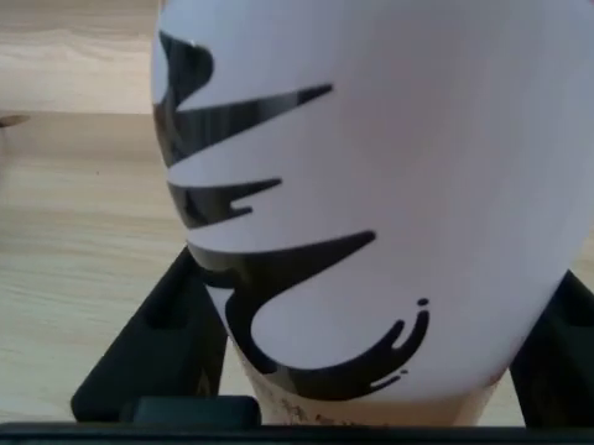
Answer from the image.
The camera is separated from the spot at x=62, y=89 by 22in.
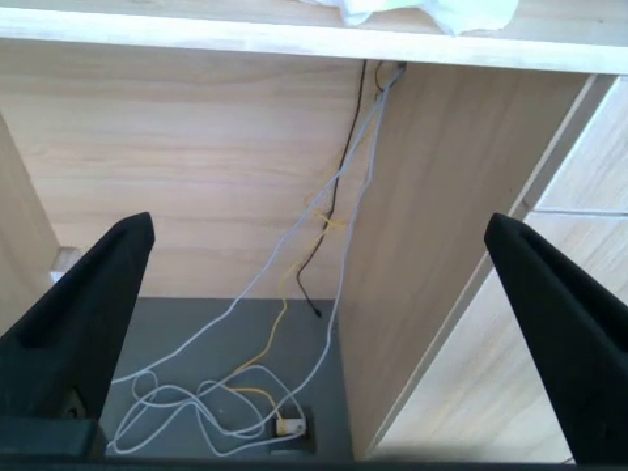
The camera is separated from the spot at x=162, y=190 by 40in.
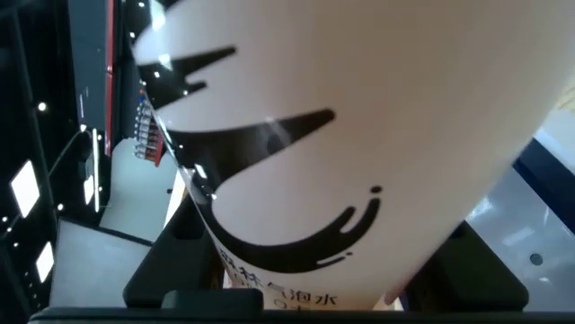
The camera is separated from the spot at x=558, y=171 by 4in.
